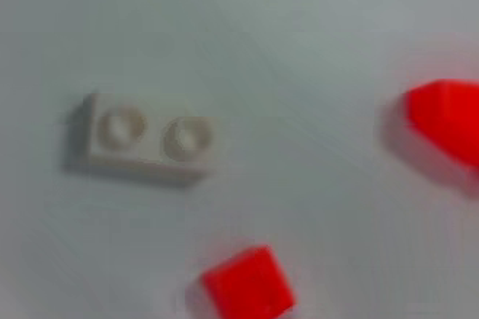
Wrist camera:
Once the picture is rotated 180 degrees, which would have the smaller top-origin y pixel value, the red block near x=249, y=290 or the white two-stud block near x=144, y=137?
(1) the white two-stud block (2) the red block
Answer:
2
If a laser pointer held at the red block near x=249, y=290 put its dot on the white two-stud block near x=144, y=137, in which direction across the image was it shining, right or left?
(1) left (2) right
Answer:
1
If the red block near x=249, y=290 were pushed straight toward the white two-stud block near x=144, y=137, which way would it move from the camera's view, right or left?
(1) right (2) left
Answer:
2
